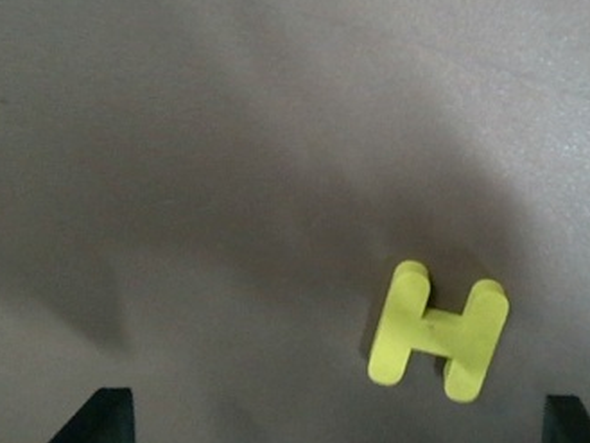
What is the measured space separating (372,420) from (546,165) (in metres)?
0.083

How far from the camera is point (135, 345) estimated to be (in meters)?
0.188

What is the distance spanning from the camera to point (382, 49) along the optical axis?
0.155 m

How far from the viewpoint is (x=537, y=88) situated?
0.155 meters

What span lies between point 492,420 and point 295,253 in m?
0.072

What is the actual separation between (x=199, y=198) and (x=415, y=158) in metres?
0.053

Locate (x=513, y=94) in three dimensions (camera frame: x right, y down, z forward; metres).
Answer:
(0.051, -0.030, 0.156)

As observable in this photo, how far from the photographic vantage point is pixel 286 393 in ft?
0.624

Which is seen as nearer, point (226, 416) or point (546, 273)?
point (546, 273)

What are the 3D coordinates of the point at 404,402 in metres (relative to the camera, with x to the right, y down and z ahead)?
(0.030, 0.048, 0.188)

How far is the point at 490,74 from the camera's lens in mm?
155

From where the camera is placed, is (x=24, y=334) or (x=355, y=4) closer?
(x=355, y=4)

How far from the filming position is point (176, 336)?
7.34 inches

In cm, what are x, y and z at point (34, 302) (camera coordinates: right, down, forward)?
(-6.5, 2.0, 18.6)

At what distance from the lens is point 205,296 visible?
18.2cm

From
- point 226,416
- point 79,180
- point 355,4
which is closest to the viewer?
point 355,4

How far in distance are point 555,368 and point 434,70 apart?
0.283 ft

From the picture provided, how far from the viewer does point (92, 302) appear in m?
0.184

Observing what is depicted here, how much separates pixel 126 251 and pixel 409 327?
72 millimetres

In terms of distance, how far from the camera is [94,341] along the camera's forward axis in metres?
0.189

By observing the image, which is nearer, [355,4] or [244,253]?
[355,4]

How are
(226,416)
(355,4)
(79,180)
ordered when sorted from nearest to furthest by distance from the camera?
(355,4)
(79,180)
(226,416)

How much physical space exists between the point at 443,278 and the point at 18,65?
11.3 centimetres
